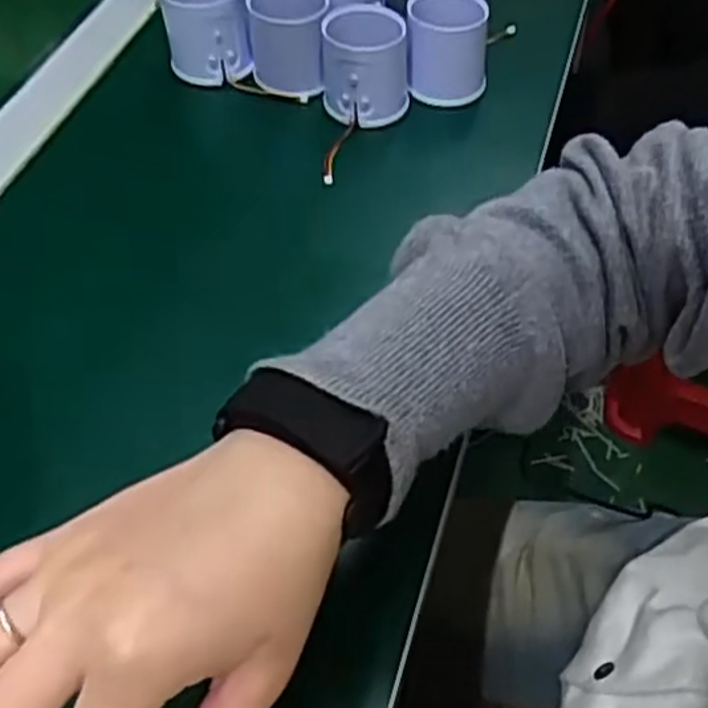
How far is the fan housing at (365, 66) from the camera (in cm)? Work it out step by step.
Endpoints: (365, 4), (365, 129)
True size ≈ 8.0 cm
Size in pixels = 129 - 4 = 125 px
Focal length ≈ 860 px
Distance from the camera = focal length × true size / size in pixels = 860 × 8.0 / 125 = 55.0 cm
